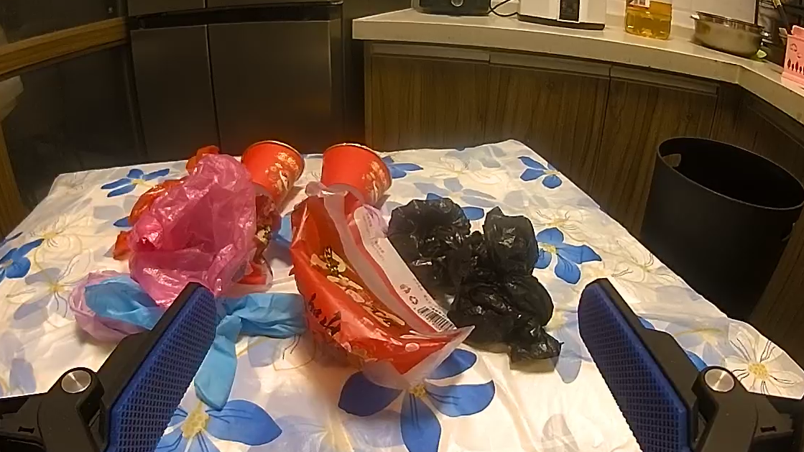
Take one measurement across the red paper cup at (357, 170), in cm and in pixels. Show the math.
Real size ~ 8.0 cm
Edges: (323, 157), (390, 184)
Apparent size = sqrt((390 - 323)**2 + (184 - 157)**2) = 72 px
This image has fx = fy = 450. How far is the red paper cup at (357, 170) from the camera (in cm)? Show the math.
Distance = focal length * real size / apparent size = 450 * 8.0 / 72 = 50.0 cm
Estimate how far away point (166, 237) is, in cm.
27.4
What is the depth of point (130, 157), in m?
1.354
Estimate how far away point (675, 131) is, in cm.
94.1
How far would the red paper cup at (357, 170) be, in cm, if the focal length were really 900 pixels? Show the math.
Distance = focal length * real size / apparent size = 900 * 8.0 / 72 = 100.0 cm
